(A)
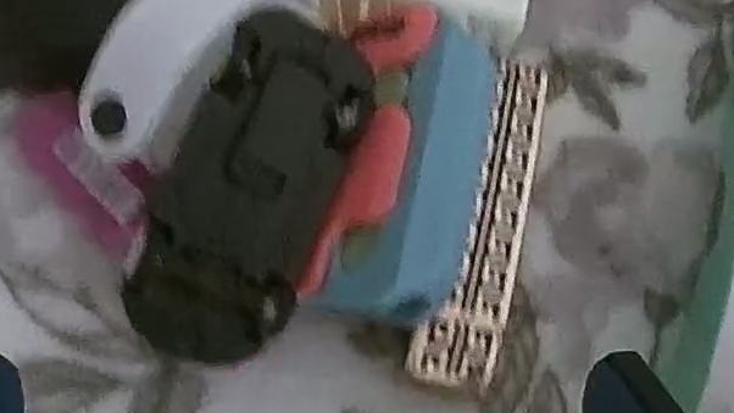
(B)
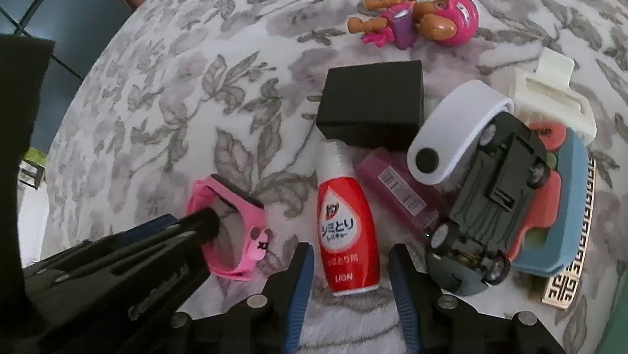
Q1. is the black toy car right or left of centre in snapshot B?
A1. right

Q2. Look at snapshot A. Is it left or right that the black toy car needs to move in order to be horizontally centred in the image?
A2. right

